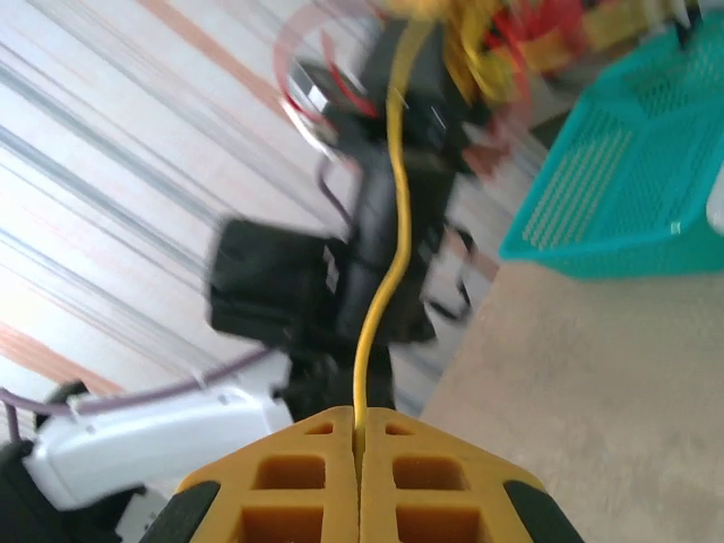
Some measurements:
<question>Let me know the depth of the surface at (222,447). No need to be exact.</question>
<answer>Around 11 inches.</answer>
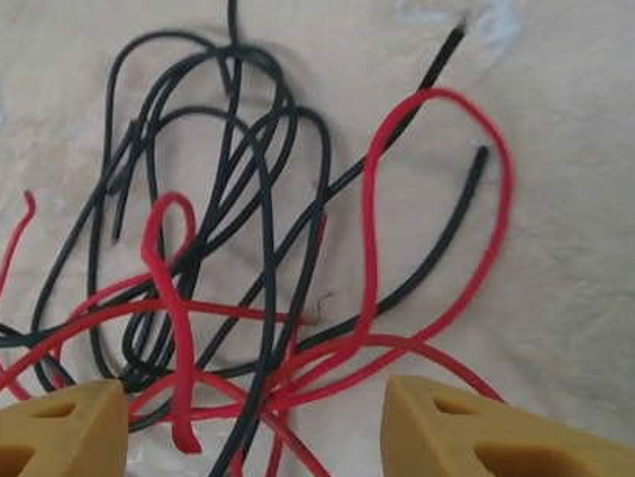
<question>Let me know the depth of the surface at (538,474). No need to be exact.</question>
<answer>Around 3 inches.</answer>
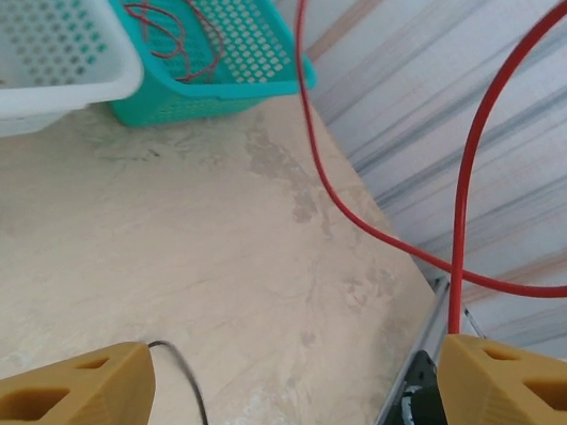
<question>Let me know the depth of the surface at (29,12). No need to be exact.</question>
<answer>Around 13 inches.</answer>
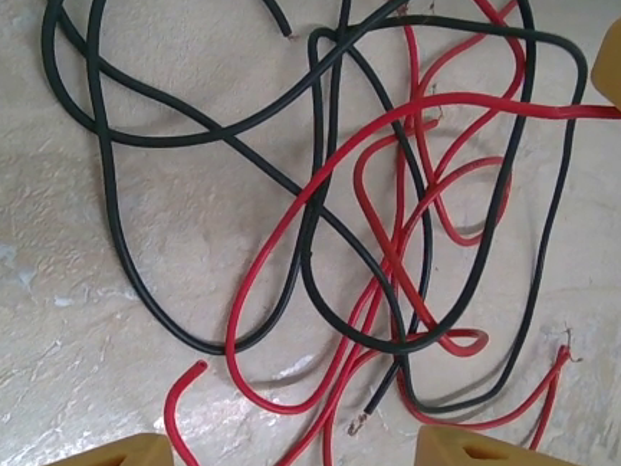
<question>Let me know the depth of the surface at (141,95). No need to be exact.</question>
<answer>Around 7 inches.</answer>
